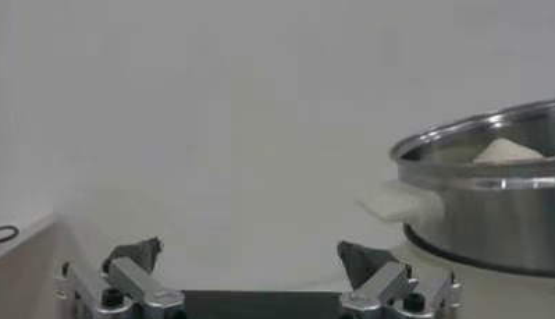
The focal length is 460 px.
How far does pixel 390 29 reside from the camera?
0.674 meters

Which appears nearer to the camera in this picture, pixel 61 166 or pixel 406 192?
pixel 406 192

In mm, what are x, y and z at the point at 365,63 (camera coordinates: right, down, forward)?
(126, -141, 678)

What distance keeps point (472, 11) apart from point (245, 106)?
1.160ft

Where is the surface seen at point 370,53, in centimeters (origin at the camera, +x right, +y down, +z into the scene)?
(13.4, -15.5, 67.7)

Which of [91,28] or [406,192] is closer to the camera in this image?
[406,192]

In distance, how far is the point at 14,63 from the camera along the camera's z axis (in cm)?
65.6

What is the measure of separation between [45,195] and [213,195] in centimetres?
26.3

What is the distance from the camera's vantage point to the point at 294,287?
2.347ft

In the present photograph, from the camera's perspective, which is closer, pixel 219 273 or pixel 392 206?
pixel 392 206

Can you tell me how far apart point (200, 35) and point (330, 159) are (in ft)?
0.872

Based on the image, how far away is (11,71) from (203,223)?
376 millimetres

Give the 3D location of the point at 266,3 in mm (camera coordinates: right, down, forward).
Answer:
(-17, -228, 662)

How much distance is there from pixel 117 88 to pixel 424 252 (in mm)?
493

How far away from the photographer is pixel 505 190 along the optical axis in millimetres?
312

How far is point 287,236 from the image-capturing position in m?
0.706

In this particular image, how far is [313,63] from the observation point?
2.215 ft

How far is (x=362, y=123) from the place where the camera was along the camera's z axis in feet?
2.260

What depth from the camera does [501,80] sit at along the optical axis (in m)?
0.689

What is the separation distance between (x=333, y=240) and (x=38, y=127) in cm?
48.3

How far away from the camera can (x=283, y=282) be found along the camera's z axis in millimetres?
714
